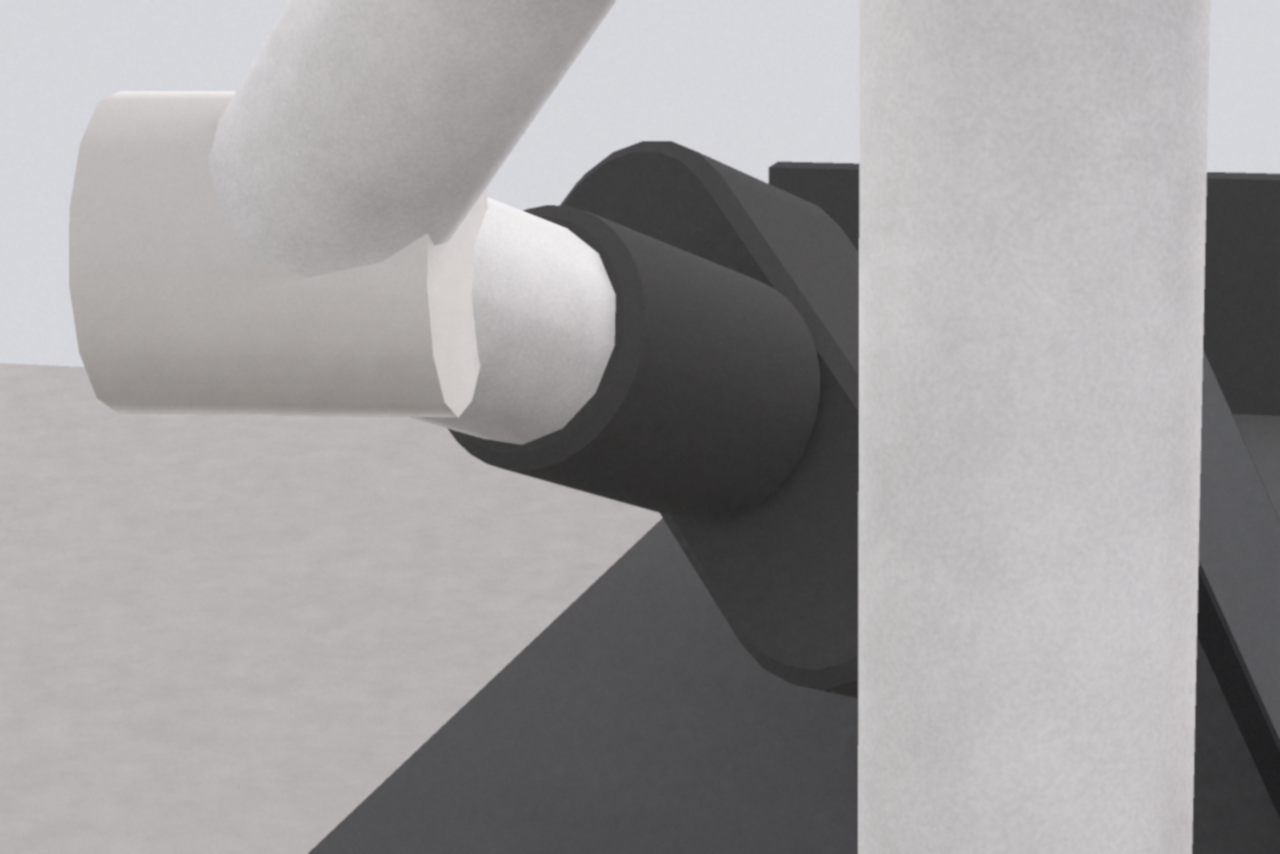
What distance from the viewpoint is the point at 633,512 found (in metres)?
4.590

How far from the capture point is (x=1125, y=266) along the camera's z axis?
0.371 m

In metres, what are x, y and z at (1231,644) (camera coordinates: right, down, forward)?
(0.170, 0.063, 0.880)

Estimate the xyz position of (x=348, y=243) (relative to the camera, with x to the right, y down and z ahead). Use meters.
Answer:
(-0.049, -0.031, 0.509)

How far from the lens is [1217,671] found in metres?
0.882

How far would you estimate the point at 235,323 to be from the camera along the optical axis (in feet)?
1.710

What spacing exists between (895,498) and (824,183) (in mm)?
1162

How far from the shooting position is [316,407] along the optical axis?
538mm

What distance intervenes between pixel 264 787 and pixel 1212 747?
8.266ft

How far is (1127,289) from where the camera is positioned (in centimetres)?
37.2

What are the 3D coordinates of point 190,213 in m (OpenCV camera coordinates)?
(-0.076, -0.036, 0.519)

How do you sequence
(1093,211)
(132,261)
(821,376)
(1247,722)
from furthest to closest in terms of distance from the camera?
(1247,722), (821,376), (132,261), (1093,211)

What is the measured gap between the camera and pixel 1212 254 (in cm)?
149.1

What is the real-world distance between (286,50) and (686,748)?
580 millimetres

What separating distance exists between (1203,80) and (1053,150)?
2.4 cm

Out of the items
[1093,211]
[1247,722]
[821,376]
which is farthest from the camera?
[1247,722]

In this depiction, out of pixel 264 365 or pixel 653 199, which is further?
pixel 653 199

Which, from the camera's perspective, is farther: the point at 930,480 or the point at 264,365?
the point at 264,365

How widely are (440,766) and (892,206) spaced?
67.6 centimetres

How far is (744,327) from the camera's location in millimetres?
619

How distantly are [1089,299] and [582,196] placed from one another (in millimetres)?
328

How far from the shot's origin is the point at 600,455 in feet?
1.959

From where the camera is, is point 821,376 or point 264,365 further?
point 821,376
